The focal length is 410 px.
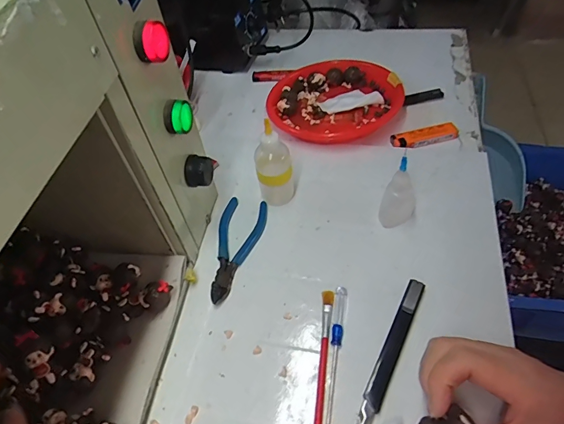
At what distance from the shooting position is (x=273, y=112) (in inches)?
21.31

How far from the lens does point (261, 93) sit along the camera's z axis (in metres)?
0.60

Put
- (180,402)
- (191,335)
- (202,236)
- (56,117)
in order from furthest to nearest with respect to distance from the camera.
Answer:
(202,236) → (191,335) → (180,402) → (56,117)

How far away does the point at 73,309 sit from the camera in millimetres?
352

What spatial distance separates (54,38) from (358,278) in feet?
0.99

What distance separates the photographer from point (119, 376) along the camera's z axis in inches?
13.44

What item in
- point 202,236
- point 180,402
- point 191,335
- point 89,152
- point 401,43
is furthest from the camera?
point 401,43

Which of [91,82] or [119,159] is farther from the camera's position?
[119,159]

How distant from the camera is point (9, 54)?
18.5 centimetres

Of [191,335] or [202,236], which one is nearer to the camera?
[191,335]

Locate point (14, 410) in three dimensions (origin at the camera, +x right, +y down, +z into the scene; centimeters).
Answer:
(-18.6, 13.8, 28.3)

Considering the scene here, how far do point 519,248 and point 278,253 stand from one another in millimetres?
584

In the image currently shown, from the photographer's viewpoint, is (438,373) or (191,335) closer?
(438,373)

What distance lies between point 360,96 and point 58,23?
406mm

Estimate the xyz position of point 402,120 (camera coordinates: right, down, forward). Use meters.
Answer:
(0.156, -0.118, 0.526)

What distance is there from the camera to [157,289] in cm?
36.8

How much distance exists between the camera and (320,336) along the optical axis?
357 mm

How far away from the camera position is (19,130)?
19.2cm

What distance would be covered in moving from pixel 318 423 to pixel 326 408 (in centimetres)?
1.3

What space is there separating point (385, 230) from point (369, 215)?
0.02 metres

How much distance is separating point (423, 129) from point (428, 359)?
0.30 m

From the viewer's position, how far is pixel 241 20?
0.60 m

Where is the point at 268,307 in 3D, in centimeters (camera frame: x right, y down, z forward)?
(-1.3, 9.0, 38.5)
